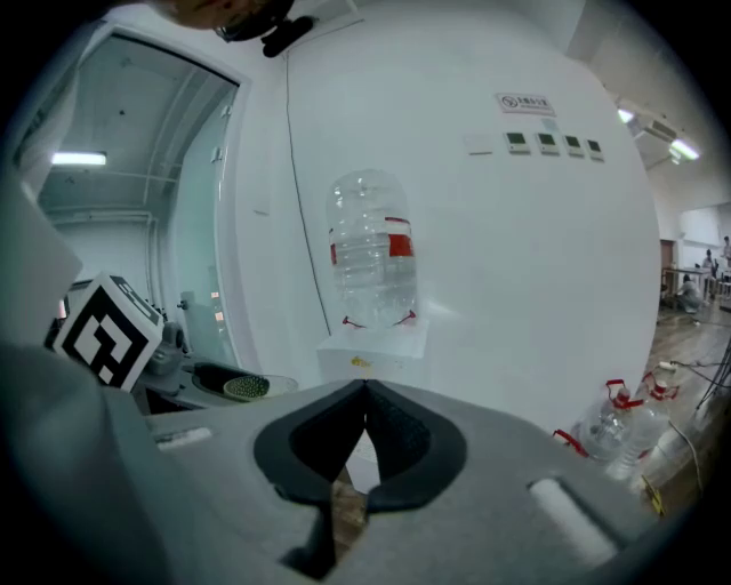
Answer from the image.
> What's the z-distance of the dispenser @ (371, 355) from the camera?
Roughly 16.1 in.
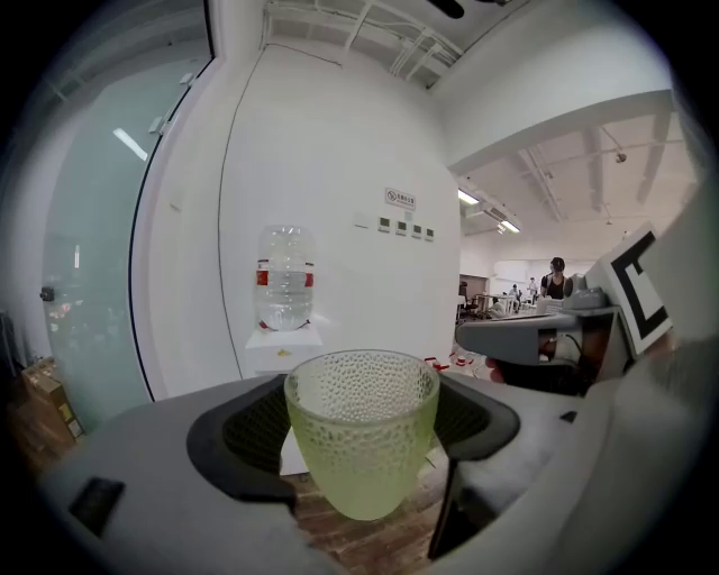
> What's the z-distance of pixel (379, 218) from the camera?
Roughly 41.0 in.
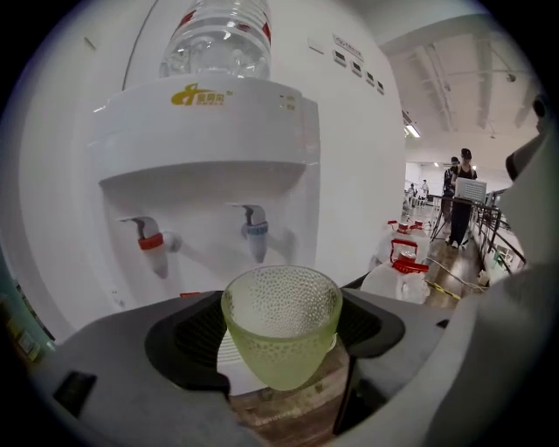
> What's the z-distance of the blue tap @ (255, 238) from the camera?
Roughly 5.5 in.
